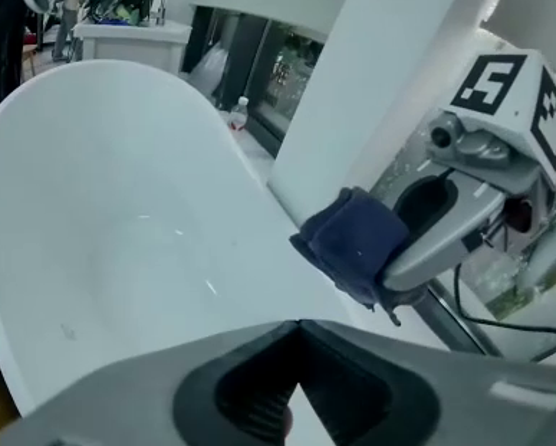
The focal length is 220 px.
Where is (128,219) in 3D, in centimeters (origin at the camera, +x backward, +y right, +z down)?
(-79.6, -60.3, -1.2)

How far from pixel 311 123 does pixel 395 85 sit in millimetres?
200

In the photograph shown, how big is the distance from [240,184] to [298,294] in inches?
13.68

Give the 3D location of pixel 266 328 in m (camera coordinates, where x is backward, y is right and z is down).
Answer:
(-0.096, -0.006, 0.049)

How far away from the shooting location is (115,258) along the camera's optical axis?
726 millimetres

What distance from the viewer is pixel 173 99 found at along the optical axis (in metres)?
0.70

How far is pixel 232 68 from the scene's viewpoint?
1.00m

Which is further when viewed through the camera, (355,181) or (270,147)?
(270,147)

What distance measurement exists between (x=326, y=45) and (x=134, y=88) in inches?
27.68

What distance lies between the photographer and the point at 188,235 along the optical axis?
0.83 metres

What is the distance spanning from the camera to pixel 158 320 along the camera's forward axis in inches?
25.84

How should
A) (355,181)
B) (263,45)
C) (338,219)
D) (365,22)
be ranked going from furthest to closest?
(263,45) → (355,181) → (365,22) → (338,219)

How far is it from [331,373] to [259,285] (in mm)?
598

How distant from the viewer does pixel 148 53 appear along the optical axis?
30.71 inches

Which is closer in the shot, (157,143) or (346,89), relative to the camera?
(346,89)

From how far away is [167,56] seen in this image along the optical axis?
841 mm

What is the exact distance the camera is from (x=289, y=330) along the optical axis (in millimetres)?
96
